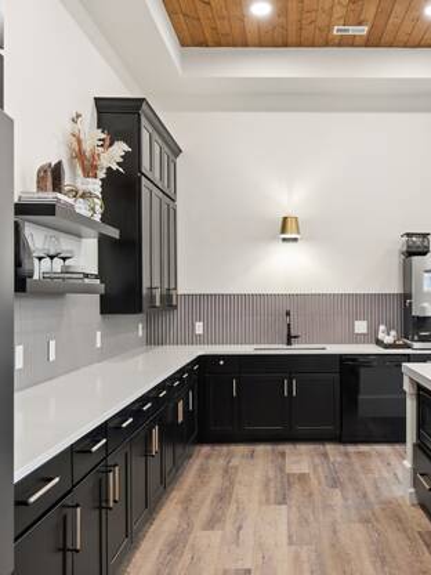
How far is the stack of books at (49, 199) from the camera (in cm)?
262.8
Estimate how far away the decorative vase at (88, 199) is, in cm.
324.0
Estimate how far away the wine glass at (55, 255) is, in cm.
281.2
